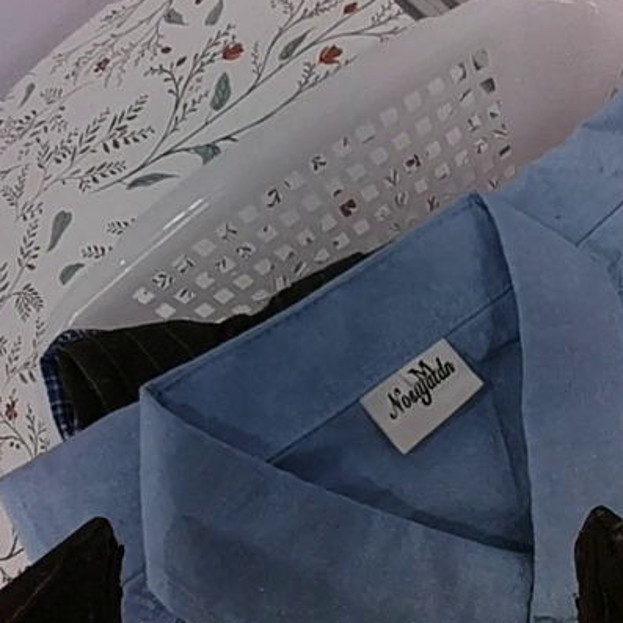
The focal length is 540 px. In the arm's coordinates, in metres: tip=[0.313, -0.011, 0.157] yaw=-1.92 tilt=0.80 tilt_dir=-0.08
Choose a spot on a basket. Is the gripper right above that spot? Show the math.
Basket: pixel (438, 115)
Where the gripper would land: (387, 524)
Error right in the image ≈ 0.020 m
Error up in the image ≈ 0.138 m
Image right, in the arm's axes = (cos(yaw), sin(yaw)) = (cos(-1.92), sin(-1.92)) = (-0.342, -0.940)
Image up, in the arm's axes = (-sin(yaw), cos(yaw)) = (0.940, -0.342)
Move = error right * image right + error up * image up = 0.020 * (-0.342, -0.940) + 0.138 * (0.940, -0.342) = (0.123, -0.066) m
Goal = tip + move = (0.313, -0.011) + (0.123, -0.066) = (0.436, -0.077) m
Length of the move = sqrt(0.123^2 + (-0.066)^2) = 0.140 m
Lined up (within 0.02 m)? 0.140 >= 0.02, so no
